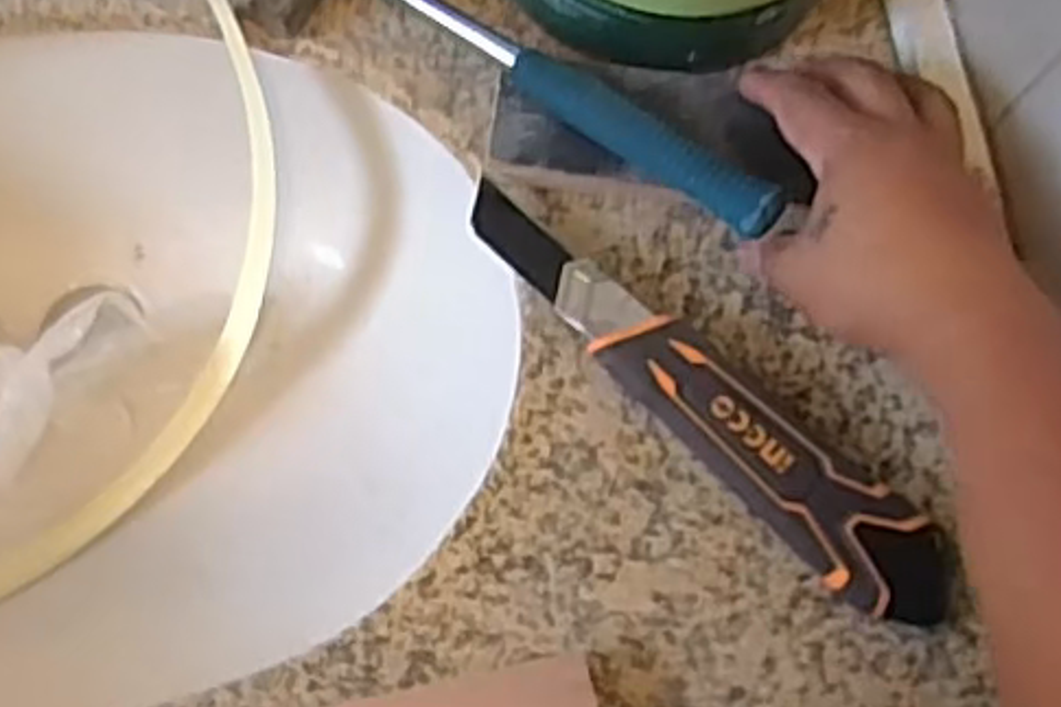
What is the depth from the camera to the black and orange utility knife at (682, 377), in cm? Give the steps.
Opposite edges: (472, 230), (952, 605)
True size parallel to the image plane ≈ 25.0 cm
Size in the image = √((952 − 472)² + (605 − 230)²) = 609 px
Focal length ≈ 1250 px
Distance = focal length × true size ÷ size in the image = 1250 × 25.0 ÷ 609 = 51.3 cm
